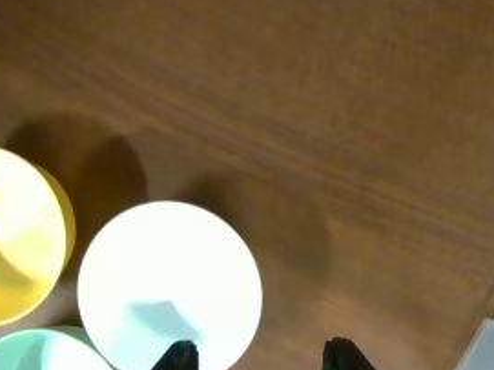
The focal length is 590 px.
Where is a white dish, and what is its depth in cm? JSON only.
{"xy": [170, 285], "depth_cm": 42.5}
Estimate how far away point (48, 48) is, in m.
0.43
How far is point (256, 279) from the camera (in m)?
0.38
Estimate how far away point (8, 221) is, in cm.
43.5
